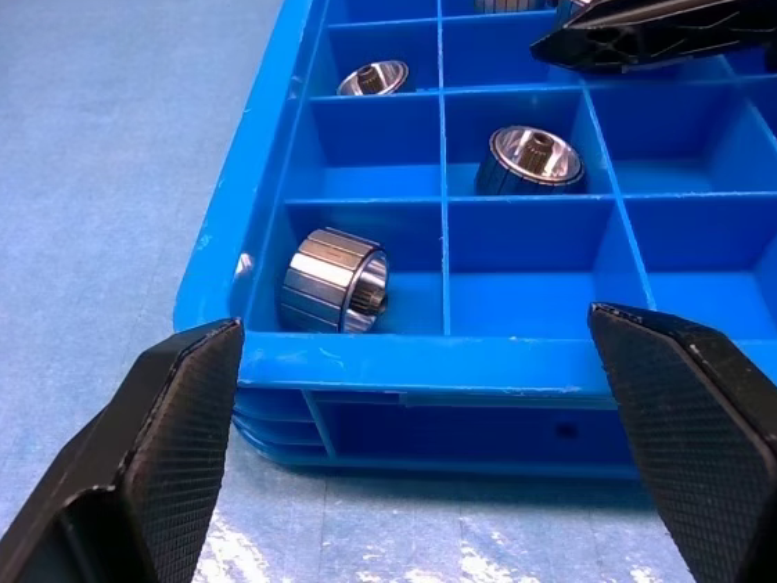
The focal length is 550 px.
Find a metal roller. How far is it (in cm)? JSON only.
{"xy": [333, 292], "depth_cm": 15.5}
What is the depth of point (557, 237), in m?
0.17
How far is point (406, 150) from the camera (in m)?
0.22
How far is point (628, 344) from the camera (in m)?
0.09
